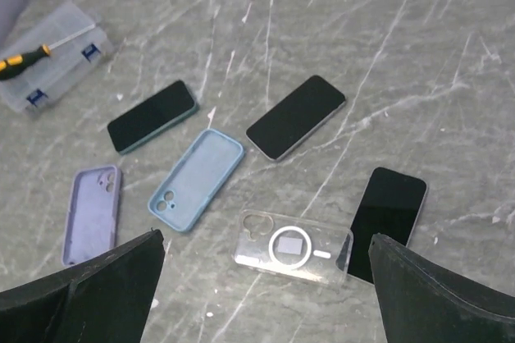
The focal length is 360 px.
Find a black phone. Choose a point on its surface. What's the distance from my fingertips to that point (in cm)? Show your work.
Where the fingertips would meet: pixel (264, 240), depth ≈ 14.9 cm
Black phone: pixel (287, 125), depth ≈ 51.3 cm
Ahead = object depth - fingertip depth = 51.3 - 14.9 = 36.4 cm
Right of the fingertips ≈ 1.9 cm
Down from the fingertips ≈ -11.9 cm
Distance = √(ahead² + right² + down²) = √(36.4² + 1.9² + (-11.9)²) = 38.3 cm
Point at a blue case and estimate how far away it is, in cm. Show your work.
Position in the image: (202, 170)
Opposite edges: (164, 221), (227, 136)
Apparent size = √((227 - 164)² + (221 - 136)²) = 106 px
Actual size ≈ 15.3 cm
Distance = focal length × actual size / apparent size = 360 × 15.3 / 106 = 52.0 cm
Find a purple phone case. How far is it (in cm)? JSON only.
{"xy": [91, 217], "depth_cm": 52.3}
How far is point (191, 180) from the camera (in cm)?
51.5
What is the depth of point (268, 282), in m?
0.446
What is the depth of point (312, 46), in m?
0.568
